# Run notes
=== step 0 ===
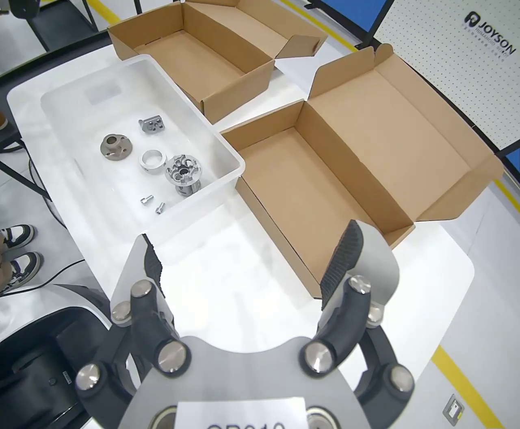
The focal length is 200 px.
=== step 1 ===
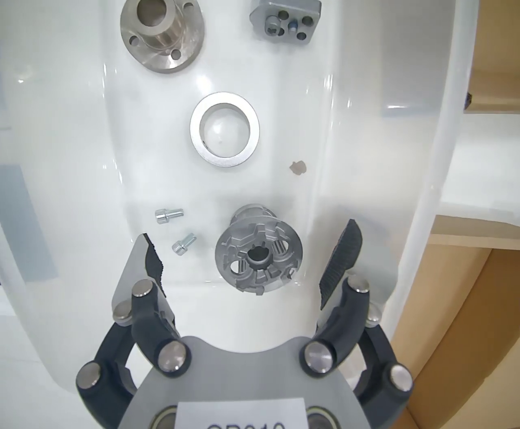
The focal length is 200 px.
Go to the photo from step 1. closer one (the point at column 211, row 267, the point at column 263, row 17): The point at column 263, row 17
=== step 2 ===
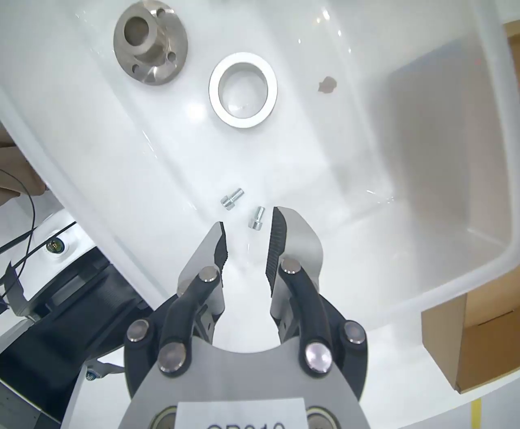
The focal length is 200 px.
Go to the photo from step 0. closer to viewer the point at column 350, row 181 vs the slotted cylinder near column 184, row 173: The slotted cylinder near column 184, row 173
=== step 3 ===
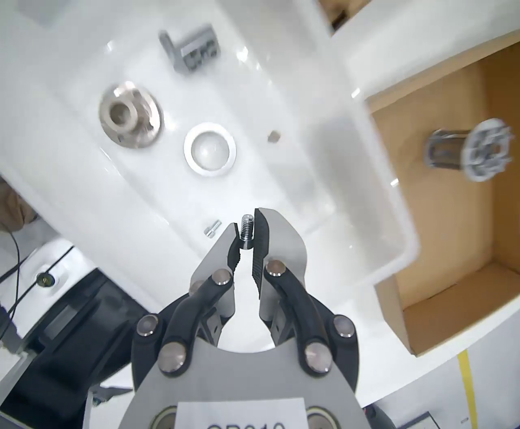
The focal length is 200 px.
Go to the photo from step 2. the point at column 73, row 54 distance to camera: 153 mm
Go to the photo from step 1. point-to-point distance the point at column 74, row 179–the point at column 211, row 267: 149 mm
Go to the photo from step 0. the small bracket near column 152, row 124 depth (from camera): 377 mm
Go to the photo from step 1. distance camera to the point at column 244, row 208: 179 mm
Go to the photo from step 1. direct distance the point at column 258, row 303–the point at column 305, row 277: 60 mm
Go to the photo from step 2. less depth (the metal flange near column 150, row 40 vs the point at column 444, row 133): The metal flange near column 150, row 40
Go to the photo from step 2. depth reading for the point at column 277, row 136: 171 mm
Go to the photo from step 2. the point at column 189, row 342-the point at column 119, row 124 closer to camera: The point at column 189, row 342
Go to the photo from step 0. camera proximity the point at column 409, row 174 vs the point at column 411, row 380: The point at column 411, row 380
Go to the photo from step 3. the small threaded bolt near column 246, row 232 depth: 113 mm
